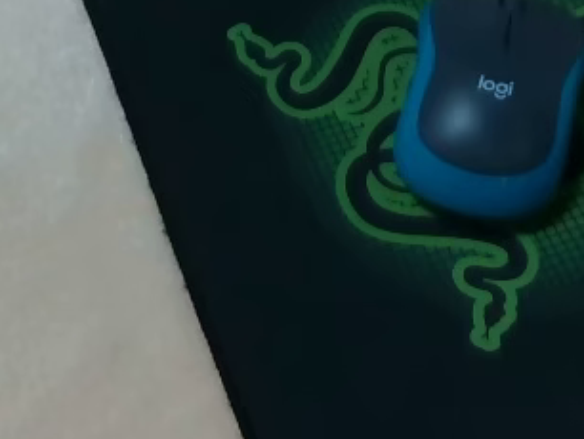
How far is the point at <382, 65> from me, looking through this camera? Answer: ~42.3 cm
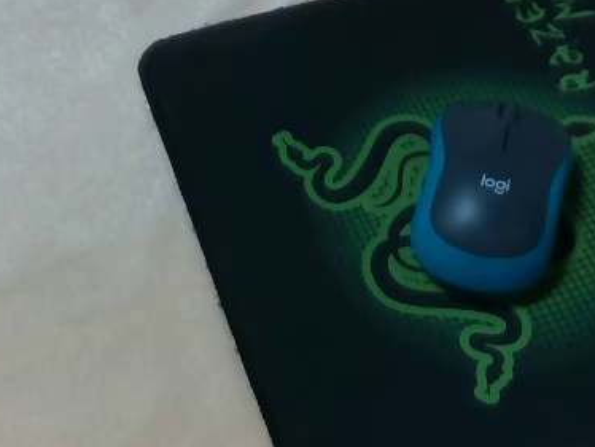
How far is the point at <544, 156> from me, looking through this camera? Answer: ~39.1 cm
